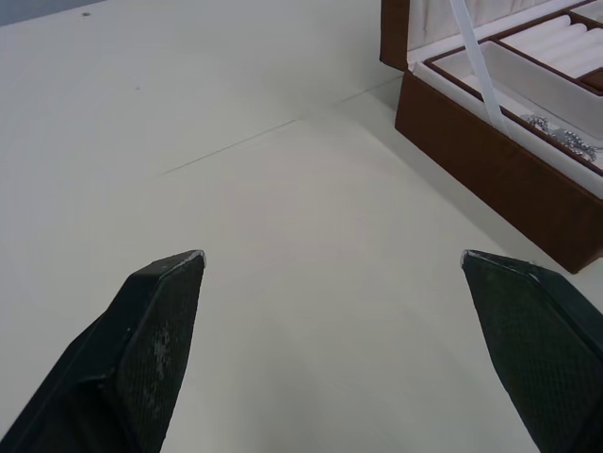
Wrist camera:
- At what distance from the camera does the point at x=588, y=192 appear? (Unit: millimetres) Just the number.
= 189
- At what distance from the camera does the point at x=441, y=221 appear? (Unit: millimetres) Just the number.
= 245
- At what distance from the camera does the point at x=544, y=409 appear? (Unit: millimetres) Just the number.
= 68
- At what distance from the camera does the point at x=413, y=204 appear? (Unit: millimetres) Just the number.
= 257
